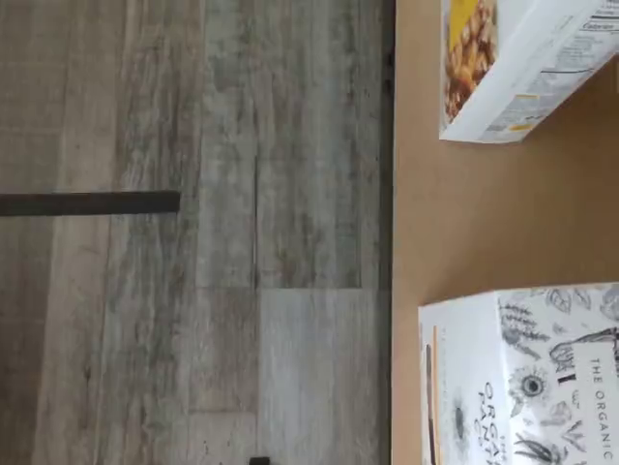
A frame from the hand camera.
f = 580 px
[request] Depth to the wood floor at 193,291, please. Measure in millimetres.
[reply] approx. 472 mm
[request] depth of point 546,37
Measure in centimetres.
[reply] approx. 26.3 cm
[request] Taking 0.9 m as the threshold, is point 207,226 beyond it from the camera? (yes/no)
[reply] no
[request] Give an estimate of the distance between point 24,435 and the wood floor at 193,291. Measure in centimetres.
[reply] approx. 16.9 cm
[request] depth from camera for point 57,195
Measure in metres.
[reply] approx. 0.485 m
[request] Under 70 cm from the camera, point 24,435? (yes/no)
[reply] yes
